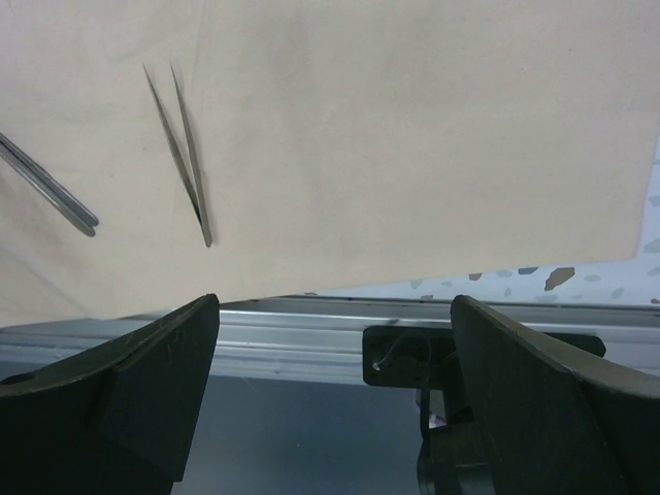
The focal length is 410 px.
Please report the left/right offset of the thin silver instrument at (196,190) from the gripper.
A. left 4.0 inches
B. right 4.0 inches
A
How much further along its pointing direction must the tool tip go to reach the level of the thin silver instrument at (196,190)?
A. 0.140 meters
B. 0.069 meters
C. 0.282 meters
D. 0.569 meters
A
